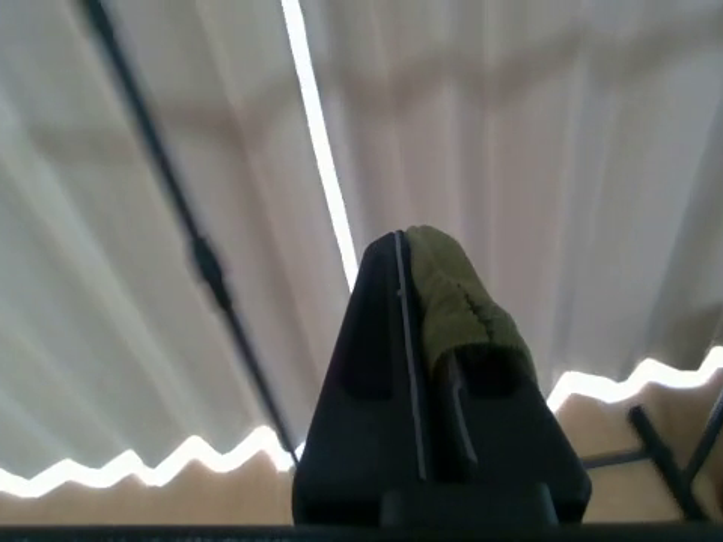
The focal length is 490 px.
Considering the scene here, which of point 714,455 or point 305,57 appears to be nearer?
point 305,57

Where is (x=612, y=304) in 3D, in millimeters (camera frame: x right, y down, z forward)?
(518, 70, 1004)

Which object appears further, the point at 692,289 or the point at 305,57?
the point at 692,289

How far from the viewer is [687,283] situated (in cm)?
97.1

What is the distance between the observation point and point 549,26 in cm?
64.7

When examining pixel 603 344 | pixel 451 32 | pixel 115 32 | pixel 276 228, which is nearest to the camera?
pixel 115 32

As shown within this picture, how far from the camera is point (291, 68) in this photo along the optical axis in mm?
652

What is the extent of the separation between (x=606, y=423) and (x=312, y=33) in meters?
1.039

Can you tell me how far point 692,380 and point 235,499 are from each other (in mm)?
1115

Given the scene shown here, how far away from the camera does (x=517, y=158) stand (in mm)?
776

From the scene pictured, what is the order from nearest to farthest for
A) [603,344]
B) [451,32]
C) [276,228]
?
[451,32]
[276,228]
[603,344]

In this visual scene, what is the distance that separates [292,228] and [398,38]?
13.64 inches

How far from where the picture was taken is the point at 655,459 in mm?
1031

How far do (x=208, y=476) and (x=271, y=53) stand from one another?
3.242ft

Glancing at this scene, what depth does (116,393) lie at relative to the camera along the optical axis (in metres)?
1.060

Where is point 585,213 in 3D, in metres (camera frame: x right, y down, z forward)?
(0.390, -0.101, 0.850)

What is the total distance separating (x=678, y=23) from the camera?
667 mm

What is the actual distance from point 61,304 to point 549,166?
0.875 m

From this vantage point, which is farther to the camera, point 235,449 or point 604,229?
point 235,449

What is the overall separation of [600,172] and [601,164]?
0.015m

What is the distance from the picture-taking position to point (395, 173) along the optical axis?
0.784m

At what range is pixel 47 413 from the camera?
1074 millimetres

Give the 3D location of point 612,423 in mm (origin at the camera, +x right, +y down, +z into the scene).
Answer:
(582, 355, 1125)
